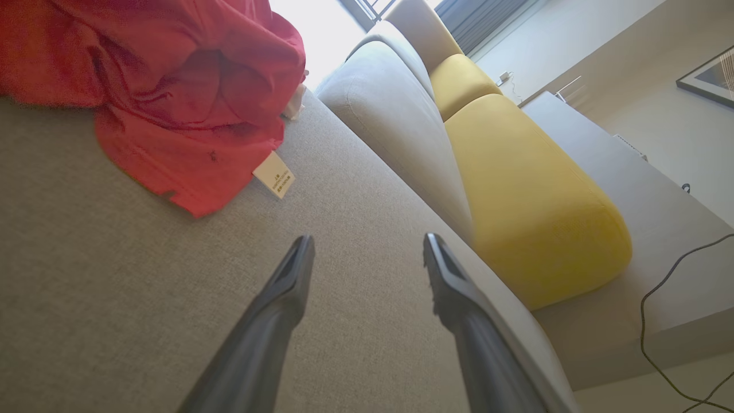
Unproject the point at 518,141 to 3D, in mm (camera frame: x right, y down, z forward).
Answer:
(588, -301, 1081)

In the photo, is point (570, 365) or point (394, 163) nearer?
point (394, 163)

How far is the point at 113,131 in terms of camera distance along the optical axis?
16.2cm

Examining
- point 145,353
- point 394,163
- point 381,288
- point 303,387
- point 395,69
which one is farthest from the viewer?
point 395,69

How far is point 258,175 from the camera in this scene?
221 mm

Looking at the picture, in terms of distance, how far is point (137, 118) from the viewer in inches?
6.58

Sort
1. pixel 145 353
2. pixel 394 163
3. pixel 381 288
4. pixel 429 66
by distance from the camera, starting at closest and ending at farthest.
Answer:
1. pixel 145 353
2. pixel 381 288
3. pixel 394 163
4. pixel 429 66

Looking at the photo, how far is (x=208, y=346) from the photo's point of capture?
15.7 cm

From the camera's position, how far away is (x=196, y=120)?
0.649 ft

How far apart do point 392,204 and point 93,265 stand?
320 mm

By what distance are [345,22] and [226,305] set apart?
131.57 inches

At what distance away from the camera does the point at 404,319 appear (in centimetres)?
28.4

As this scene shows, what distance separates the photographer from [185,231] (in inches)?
6.89

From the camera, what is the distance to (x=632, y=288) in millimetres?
771

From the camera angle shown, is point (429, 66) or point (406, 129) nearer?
point (406, 129)

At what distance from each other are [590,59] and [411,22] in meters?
1.542

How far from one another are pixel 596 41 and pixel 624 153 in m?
1.072

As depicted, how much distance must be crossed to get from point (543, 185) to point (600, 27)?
67.04 inches

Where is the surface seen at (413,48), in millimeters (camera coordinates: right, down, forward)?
(395, -1473, 2399)

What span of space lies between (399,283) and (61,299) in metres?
0.258

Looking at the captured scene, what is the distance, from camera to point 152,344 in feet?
0.459

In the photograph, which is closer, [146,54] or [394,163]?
[146,54]

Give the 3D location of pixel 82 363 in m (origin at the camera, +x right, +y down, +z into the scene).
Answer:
(-0.130, 0.066, 0.120)
